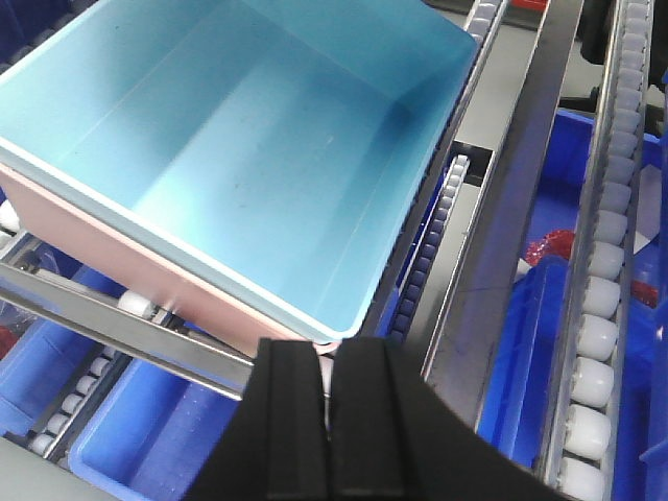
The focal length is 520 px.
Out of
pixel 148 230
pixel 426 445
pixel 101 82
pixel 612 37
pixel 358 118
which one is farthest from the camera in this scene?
pixel 612 37

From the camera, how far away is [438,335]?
14.36 inches

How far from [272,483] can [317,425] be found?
0.016 meters

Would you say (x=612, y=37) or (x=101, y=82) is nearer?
(x=101, y=82)

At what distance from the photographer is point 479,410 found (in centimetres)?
33.2

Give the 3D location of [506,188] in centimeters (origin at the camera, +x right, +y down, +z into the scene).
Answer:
(15.0, -4.0, 44.9)

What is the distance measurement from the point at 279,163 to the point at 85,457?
0.541m

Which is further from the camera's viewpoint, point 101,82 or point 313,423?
point 101,82

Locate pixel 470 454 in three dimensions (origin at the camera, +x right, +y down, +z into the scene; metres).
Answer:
(0.019, 0.031, 0.074)

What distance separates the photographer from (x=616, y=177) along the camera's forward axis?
1.703ft

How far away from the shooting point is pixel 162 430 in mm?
792

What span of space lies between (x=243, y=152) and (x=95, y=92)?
11.9cm

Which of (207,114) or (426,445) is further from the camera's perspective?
(207,114)

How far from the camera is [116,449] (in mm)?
772

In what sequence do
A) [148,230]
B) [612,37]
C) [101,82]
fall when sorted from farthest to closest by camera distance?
[612,37] > [101,82] > [148,230]

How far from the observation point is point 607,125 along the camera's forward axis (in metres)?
0.573

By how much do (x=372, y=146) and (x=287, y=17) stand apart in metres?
0.149

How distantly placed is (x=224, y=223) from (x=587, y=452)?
305 millimetres

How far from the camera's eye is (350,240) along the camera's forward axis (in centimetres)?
42.7

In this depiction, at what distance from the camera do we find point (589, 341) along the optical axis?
401mm

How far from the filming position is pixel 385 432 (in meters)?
0.083

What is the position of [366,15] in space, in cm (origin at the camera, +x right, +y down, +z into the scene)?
(2.9, -19.6, 46.4)

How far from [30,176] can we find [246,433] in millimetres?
260
